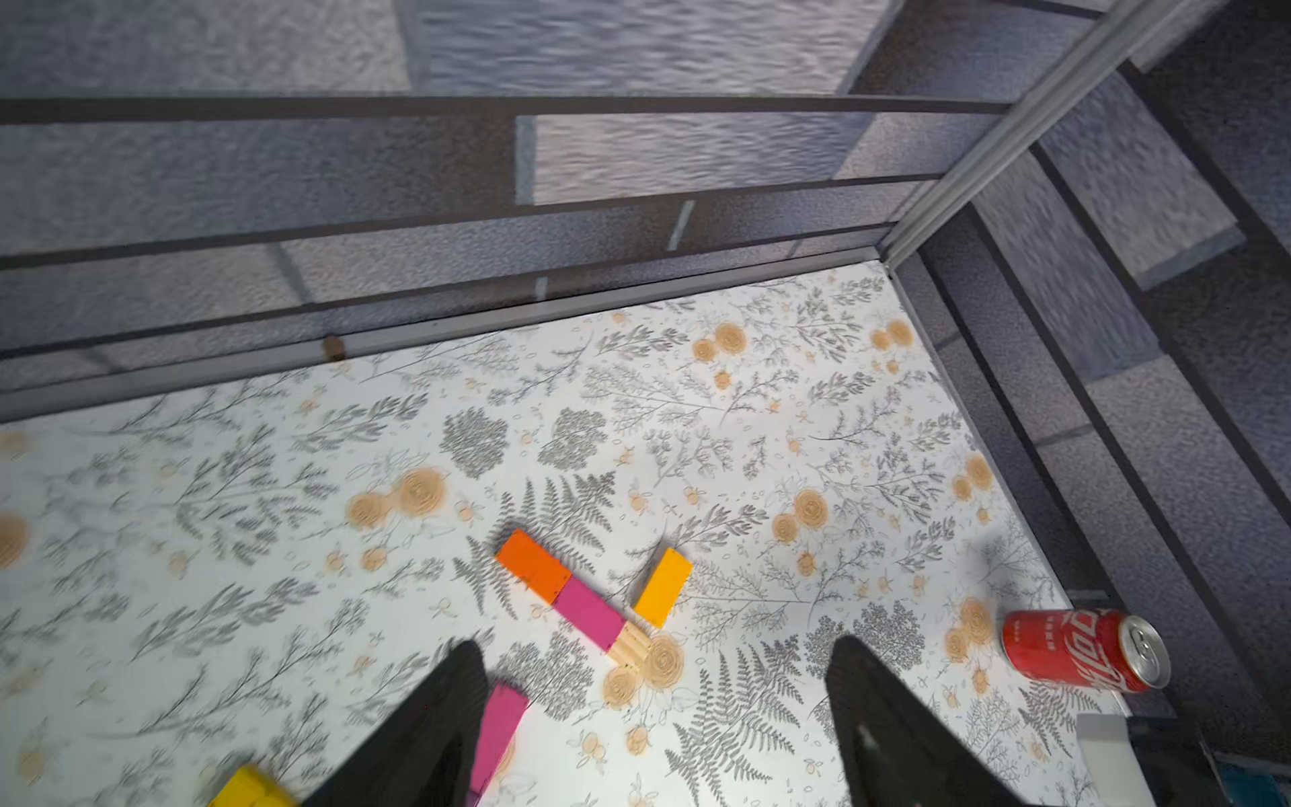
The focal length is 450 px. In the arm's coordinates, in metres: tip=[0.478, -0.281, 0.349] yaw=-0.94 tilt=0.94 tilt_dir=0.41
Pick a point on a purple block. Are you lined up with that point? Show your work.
Purple block: pixel (580, 603)
Where the gripper would land if it went straight down: (543, 638)
Error right in the image ≈ 0.028 m
Error up in the image ≈ 0.025 m
Image right, in the arm's axes = (cos(yaw), sin(yaw)) = (cos(-0.94), sin(-0.94)) = (0.590, -0.808)
Image up, in the arm's axes = (-sin(yaw), cos(yaw)) = (0.808, 0.590)
Move = error right × image right + error up × image up = 0.028 × (0.590, -0.808) + 0.025 × (0.808, 0.590) = (0.037, -0.008) m
Goal = tip + move = (0.478, -0.281) + (0.037, -0.008) = (0.515, -0.289) m
Length of the move = √(0.037² + (-0.008)²) = 0.038 m
Lined up (within 0.02 m)? 0.038 ≥ 0.02, so no
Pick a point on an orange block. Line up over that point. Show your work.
Orange block: pixel (522, 556)
Where the gripper would land if it went straight down: (543, 638)
Error right in the image ≈ -0.024 m
Error up in the image ≈ 0.059 m
Image right, in the arm's axes = (cos(yaw), sin(yaw)) = (cos(-0.94), sin(-0.94)) = (0.590, -0.808)
Image up, in the arm's axes = (-sin(yaw), cos(yaw)) = (0.808, 0.590)
Move = error right × image right + error up × image up = -0.024 × (0.590, -0.808) + 0.059 × (0.808, 0.590) = (0.034, 0.054) m
Goal = tip + move = (0.478, -0.281) + (0.034, 0.054) = (0.512, -0.227) m
Length of the move = √(0.034² + 0.054²) = 0.064 m
Lined up before moving (within 0.02 m)? 0.064 ≥ 0.02, so no
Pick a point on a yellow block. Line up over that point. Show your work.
Yellow block: pixel (670, 575)
Where the gripper would land if it went straight down: (543, 638)
Error right in the image ≈ 0.108 m
Error up in the image ≈ 0.048 m
Image right, in the arm's axes = (cos(yaw), sin(yaw)) = (cos(-0.94), sin(-0.94)) = (0.590, -0.808)
Image up, in the arm's axes = (-sin(yaw), cos(yaw)) = (0.808, 0.590)
Move = error right × image right + error up × image up = 0.108 × (0.590, -0.808) + 0.048 × (0.808, 0.590) = (0.103, -0.059) m
Goal = tip + move = (0.478, -0.281) + (0.103, -0.059) = (0.581, -0.340) m
Length of the move = √(0.103² + (-0.059)²) = 0.119 m
Lined up before moving (within 0.02 m)? 0.119 ≥ 0.02, so no
